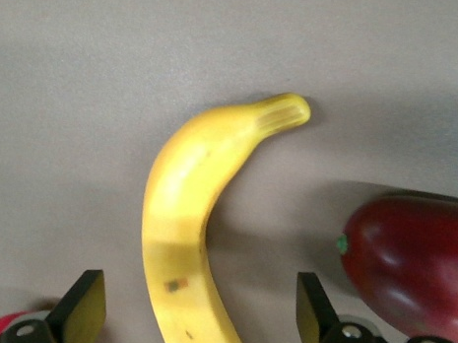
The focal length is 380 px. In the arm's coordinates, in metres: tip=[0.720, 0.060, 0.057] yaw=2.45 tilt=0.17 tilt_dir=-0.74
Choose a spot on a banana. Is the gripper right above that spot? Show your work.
Banana: pixel (206, 153)
Going straight down, the gripper lands at: (223, 251)
Offset right in the picture ≈ -0.001 m
Offset up in the picture ≈ 0.060 m
Picture right, in the arm's axes = (cos(yaw), sin(yaw)) = (cos(2.45), sin(2.45)) = (-0.770, 0.638)
Picture up, in the arm's axes = (-sin(yaw), cos(yaw)) = (-0.638, -0.770)
Move = offset right × picture right + offset up × picture up = -0.001 × (-0.770, 0.638) + 0.060 × (-0.638, -0.770) = (-0.038, -0.047) m
New position = tip + move = (0.720, 0.060) + (-0.038, -0.047) = (0.682, 0.013) m
Length of the move = √((-0.038)² + (-0.047)²) = 0.060 m
Lined up (within 0.02 m)? 0.060 ≥ 0.02, so no
